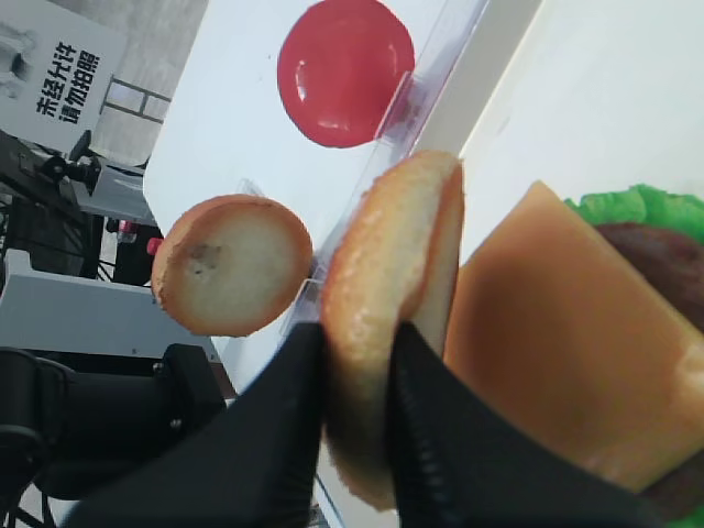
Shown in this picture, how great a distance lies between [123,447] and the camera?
0.44m

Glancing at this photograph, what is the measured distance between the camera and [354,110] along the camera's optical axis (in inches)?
12.04

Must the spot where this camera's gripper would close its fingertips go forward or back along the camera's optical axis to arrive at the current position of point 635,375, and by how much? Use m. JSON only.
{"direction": "forward", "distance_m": 0.022}

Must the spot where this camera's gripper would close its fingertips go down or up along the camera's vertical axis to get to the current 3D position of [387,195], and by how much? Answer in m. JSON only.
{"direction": "up", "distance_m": 0.036}

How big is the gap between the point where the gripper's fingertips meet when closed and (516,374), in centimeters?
7.5

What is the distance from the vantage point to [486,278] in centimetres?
19.1

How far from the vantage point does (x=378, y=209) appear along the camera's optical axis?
11.3 centimetres

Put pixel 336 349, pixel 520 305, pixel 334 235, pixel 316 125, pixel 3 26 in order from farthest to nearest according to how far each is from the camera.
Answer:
pixel 3 26 > pixel 334 235 > pixel 316 125 > pixel 520 305 > pixel 336 349

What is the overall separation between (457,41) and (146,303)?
104.4 cm

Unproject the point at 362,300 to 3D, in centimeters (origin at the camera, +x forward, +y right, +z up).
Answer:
(10.4, 0.1, -1.0)

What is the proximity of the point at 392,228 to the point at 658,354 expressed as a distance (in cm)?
8.4

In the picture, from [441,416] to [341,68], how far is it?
249mm

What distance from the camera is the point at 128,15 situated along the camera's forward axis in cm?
406.3

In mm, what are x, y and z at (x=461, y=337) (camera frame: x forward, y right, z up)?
(196, 39, -33)

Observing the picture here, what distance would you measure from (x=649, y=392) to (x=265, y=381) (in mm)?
105

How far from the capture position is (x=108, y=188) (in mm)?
1512

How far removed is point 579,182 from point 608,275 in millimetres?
82

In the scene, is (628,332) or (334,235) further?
(334,235)

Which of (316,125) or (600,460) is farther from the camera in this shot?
(316,125)

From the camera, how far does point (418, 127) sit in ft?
0.99

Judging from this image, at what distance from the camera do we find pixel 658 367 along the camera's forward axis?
140 mm

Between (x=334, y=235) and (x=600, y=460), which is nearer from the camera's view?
(x=600, y=460)

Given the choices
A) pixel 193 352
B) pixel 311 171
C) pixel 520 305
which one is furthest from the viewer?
pixel 193 352

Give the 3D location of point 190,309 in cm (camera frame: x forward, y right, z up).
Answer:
(33.2, -10.1, -3.8)

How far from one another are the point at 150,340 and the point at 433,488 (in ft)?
4.02

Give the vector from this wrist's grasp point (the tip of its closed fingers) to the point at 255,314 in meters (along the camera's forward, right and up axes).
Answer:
(0.238, -0.066, -0.020)

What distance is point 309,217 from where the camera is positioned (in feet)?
1.34
